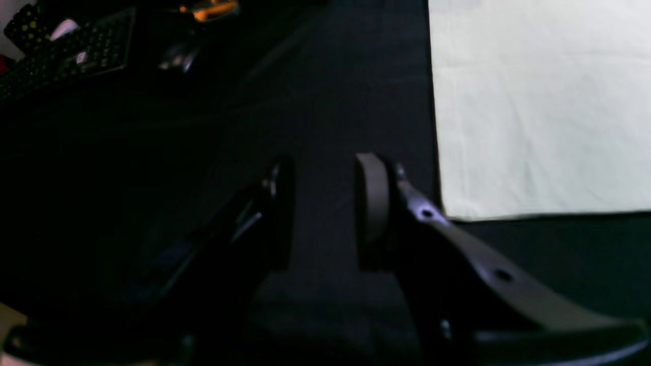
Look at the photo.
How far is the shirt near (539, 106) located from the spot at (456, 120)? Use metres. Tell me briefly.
It's about 0.060 meters.
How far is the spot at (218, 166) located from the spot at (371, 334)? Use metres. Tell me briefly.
It's about 0.213 meters.
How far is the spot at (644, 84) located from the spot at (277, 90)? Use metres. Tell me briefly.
It's about 0.313 meters.
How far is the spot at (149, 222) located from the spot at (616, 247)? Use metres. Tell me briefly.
It's about 0.365 meters.
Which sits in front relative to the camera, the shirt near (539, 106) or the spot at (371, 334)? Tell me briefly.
That's the spot at (371, 334).
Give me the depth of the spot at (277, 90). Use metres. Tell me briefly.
Somewhere near 0.314 meters.
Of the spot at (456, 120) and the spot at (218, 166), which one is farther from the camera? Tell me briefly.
The spot at (218, 166) is more distant.
